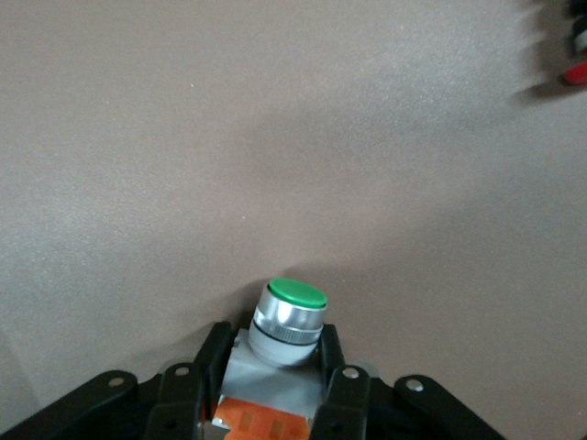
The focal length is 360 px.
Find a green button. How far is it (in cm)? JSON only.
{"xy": [300, 293], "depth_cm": 14.1}
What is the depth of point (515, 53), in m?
0.152
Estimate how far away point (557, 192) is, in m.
0.161
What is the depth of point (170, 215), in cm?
14.9
